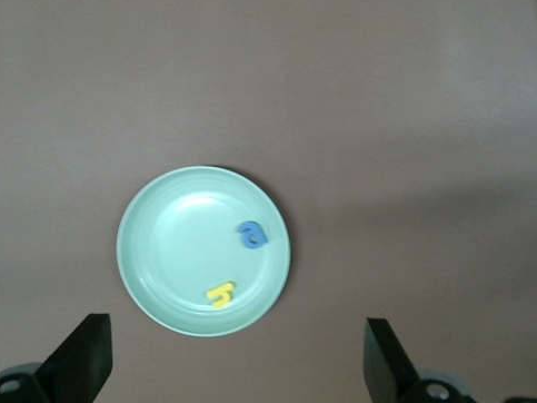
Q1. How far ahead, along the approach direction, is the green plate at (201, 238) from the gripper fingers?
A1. 13.8 in or so.

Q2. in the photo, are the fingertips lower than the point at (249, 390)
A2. No.

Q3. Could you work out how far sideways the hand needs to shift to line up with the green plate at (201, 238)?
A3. Best guess: 2.6 in to the left.

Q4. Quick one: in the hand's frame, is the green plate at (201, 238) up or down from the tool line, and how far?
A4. Shift 1.7 in down.

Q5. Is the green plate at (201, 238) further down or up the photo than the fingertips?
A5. In the photo, the green plate at (201, 238) appears further up.

